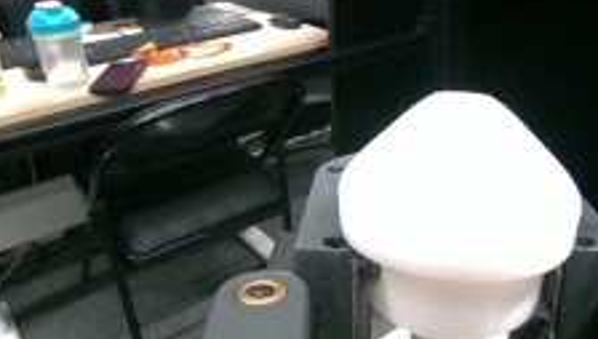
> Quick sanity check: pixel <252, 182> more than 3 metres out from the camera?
No
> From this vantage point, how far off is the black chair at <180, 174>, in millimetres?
Roughly 1455 millimetres
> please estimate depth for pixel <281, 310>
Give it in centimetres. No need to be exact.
Roughly 7 centimetres
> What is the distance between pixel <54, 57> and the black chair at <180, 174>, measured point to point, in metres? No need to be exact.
Roughly 0.40 metres
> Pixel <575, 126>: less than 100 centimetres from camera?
No
